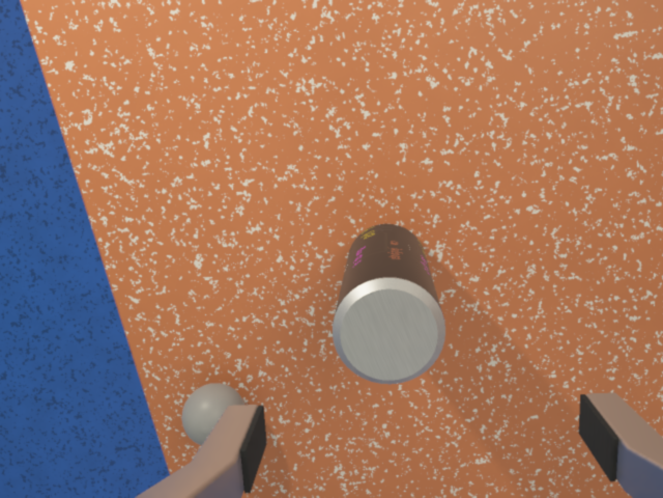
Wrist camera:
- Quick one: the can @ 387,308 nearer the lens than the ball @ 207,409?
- Yes.
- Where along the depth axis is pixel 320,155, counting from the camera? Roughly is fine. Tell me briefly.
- Pixel 320,155 sits 38 cm from the camera.
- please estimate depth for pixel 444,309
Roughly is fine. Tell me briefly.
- The depth of pixel 444,309 is 40 cm.
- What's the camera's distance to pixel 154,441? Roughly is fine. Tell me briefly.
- The camera sees pixel 154,441 at a depth of 119 cm.
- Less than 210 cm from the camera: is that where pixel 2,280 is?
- Yes.
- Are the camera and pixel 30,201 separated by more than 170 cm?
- No.
